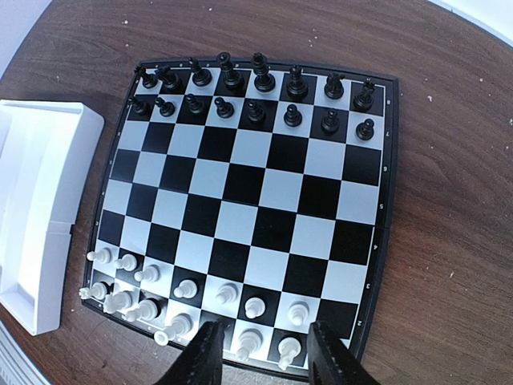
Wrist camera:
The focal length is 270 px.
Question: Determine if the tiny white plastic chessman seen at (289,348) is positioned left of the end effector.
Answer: no

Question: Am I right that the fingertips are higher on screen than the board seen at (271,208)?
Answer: no

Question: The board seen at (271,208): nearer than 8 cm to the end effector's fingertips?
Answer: no

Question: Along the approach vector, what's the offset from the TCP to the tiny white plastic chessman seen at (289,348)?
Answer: 2.3 in

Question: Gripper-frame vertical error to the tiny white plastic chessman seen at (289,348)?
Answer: down: 3.9 in

